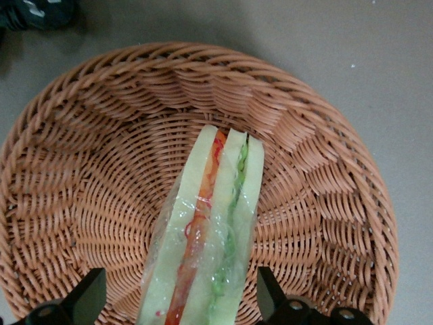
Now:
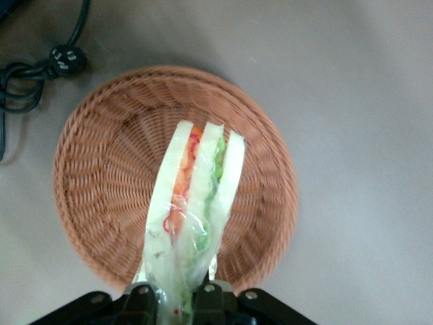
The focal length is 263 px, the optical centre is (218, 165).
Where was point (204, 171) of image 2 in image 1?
moved
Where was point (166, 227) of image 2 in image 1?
moved
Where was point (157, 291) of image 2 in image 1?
on the gripper
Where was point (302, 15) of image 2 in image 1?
out of view
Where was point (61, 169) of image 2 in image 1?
[5, 185]
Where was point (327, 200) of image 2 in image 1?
[412, 298]
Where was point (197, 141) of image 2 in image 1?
moved
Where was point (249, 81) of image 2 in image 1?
[339, 98]
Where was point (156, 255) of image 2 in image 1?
moved
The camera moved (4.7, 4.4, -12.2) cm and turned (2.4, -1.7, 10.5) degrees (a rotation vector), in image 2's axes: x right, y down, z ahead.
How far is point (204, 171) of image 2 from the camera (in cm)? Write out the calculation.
Match in image 1: it moved, so can't triangulate
Depth ≈ 15.3 cm
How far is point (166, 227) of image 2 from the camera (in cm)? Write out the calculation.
Match in image 1: it moved, so can't triangulate
Depth ≈ 13.4 cm
